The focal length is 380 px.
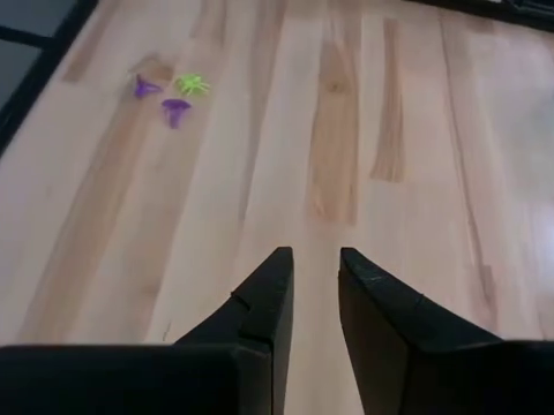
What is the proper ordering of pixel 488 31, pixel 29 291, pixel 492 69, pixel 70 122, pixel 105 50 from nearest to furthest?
1. pixel 29 291
2. pixel 70 122
3. pixel 105 50
4. pixel 492 69
5. pixel 488 31

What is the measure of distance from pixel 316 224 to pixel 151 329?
0.449ft

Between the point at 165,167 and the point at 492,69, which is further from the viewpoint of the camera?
the point at 492,69

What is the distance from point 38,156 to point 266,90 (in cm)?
19.6

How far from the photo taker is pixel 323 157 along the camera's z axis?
0.323 m

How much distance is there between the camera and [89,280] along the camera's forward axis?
248 mm

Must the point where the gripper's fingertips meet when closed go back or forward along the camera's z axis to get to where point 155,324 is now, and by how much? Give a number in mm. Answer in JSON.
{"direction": "forward", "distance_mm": 131}

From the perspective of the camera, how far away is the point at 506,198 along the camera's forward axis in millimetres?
326

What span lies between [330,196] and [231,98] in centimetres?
12.9

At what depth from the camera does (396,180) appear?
1.052 feet

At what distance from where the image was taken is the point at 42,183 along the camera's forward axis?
27.7 centimetres

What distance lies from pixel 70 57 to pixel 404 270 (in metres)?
0.341

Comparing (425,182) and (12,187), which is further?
(425,182)

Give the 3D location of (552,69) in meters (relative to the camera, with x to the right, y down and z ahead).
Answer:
(0.326, -0.163, 0.431)

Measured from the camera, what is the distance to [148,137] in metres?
0.309

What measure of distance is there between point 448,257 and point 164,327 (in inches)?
8.46

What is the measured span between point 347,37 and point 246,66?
126 mm

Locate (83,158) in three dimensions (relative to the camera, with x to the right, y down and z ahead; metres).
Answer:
(-0.148, -0.038, 0.292)

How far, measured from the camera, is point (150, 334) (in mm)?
237

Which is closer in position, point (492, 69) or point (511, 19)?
point (492, 69)

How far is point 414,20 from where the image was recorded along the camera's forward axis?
44.2 cm

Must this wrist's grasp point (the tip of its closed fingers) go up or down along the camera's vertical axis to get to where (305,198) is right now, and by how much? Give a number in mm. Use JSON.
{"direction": "up", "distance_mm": 25}

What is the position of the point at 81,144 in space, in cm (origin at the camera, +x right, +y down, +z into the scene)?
(-15.3, -4.9, 29.8)

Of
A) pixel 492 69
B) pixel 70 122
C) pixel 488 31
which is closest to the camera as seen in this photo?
pixel 70 122

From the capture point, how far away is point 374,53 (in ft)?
1.314

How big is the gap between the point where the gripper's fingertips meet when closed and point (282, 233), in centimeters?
17.4

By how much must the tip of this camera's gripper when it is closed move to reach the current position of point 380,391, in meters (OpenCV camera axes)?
(0.007, 0.019, -0.034)
